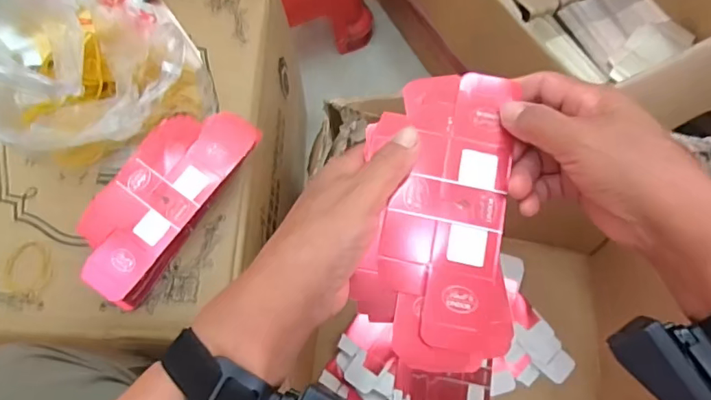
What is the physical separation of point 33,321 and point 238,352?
0.308 m

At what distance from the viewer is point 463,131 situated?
346 millimetres

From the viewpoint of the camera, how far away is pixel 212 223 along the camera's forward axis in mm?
469

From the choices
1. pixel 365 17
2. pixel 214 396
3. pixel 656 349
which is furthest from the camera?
pixel 365 17

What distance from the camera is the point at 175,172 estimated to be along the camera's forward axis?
17.93 inches

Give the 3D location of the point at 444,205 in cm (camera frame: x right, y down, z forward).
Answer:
(5.9, 0.3, 33.2)

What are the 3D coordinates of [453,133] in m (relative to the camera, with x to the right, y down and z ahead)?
(0.067, -0.045, 0.346)

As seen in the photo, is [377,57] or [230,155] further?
[377,57]

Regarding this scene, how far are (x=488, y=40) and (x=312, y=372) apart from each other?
51.4 centimetres

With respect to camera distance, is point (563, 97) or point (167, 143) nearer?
point (563, 97)

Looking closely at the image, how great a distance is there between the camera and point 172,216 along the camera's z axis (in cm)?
44.1

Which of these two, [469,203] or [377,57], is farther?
[377,57]

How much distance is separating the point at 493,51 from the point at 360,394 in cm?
49.3

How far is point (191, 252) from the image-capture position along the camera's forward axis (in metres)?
0.461

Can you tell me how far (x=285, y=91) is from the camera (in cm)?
63.7

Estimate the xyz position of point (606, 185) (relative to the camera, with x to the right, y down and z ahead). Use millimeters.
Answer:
(142, -8, 285)

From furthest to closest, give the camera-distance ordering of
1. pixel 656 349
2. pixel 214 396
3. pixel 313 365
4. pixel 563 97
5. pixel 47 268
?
pixel 313 365 > pixel 47 268 > pixel 563 97 > pixel 656 349 > pixel 214 396

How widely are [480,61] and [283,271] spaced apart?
1.788 ft

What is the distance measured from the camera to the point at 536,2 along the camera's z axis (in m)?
0.779

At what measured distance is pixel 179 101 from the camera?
47.3 centimetres

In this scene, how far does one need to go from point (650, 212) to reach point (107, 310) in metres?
0.431

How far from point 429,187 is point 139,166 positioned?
0.275 metres

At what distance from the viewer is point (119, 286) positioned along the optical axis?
0.425m
